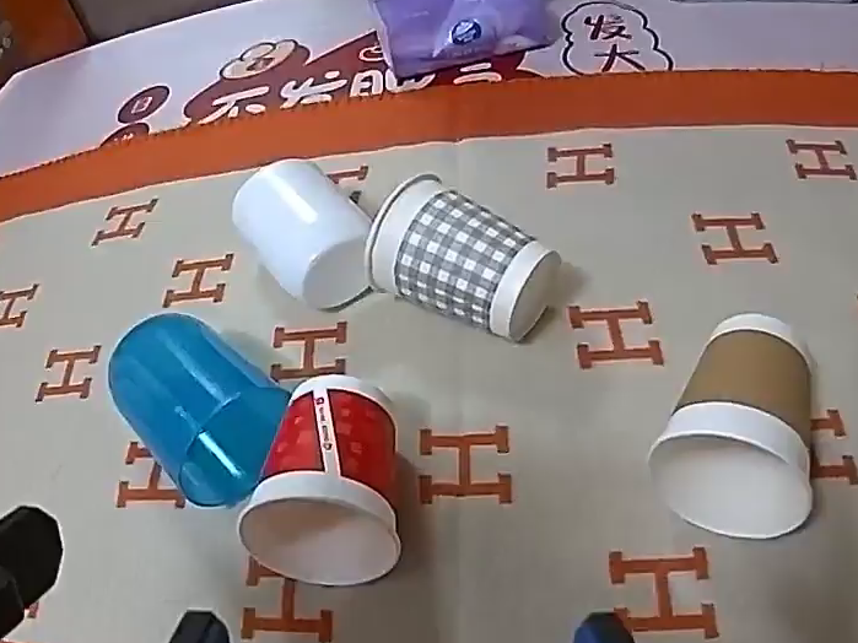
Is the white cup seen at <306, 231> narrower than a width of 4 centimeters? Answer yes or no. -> No.
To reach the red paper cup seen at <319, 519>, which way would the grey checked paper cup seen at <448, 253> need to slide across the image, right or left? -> Left.
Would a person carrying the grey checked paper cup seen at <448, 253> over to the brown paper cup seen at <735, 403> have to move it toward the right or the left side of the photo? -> Right.
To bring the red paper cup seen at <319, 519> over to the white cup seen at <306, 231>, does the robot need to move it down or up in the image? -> Up.
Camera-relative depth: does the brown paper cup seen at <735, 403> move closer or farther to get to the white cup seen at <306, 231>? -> Farther.
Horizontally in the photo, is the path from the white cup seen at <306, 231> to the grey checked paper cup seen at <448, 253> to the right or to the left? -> Right.
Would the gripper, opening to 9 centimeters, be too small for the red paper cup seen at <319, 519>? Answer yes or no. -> No.
